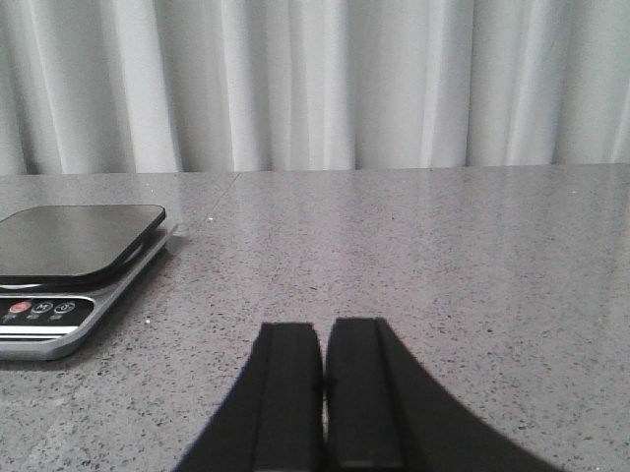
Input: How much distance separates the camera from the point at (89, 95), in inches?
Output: 28.4 inches.
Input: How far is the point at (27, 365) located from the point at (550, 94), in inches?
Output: 27.1 inches.
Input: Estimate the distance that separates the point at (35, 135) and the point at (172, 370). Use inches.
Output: 24.5 inches.
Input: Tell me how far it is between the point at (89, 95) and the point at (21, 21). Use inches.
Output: 5.0 inches.
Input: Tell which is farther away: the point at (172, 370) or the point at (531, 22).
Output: The point at (531, 22).
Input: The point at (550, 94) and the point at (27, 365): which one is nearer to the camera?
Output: The point at (27, 365).
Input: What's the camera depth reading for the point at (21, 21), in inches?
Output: 26.8 inches.
